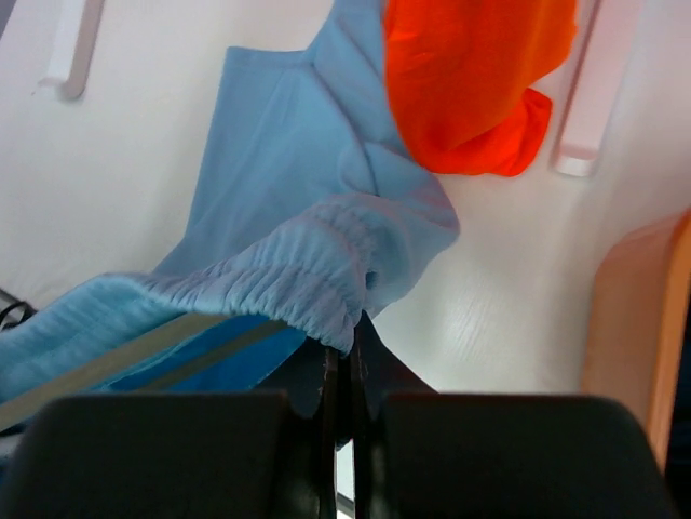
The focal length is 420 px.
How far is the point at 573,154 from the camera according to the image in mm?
332

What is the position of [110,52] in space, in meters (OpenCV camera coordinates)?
(-0.255, -0.225, 0.446)

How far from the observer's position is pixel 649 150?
0.341m

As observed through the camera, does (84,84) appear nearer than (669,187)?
No

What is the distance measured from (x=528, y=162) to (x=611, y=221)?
0.272 ft

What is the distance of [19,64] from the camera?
1.539 feet

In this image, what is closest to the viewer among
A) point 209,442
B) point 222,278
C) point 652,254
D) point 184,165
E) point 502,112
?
point 209,442

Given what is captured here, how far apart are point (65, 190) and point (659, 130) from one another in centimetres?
57.0

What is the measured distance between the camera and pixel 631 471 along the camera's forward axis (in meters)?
0.030

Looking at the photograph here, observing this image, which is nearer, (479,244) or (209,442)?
(209,442)

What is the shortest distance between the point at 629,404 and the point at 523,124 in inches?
8.53

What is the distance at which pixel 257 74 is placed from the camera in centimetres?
41.0

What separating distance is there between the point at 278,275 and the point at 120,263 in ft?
1.267

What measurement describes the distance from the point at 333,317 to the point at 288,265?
19 millimetres

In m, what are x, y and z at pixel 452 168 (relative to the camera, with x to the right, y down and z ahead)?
(0.083, -0.077, 0.340)

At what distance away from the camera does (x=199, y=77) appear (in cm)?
42.4

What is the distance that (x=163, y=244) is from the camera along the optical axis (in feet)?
1.394

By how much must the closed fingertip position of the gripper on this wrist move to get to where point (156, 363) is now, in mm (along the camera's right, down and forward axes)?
(-69, 17, 4)

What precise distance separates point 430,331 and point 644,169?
8.63 inches

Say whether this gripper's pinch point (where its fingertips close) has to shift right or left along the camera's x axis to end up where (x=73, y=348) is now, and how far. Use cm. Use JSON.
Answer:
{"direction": "left", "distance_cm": 10.0}

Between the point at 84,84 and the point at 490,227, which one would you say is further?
the point at 84,84

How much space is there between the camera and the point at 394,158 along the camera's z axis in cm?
35.1

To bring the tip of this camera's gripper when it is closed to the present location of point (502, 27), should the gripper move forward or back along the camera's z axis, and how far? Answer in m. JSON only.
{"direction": "forward", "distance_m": 0.022}

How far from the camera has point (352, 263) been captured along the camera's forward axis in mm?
125

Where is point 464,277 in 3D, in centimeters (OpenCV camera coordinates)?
(9.9, 1.1, 36.6)

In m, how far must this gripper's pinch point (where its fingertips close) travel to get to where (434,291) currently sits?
0.233

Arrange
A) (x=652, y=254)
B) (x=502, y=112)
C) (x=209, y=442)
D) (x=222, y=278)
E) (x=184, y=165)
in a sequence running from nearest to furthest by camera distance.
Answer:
(x=209, y=442)
(x=222, y=278)
(x=652, y=254)
(x=502, y=112)
(x=184, y=165)
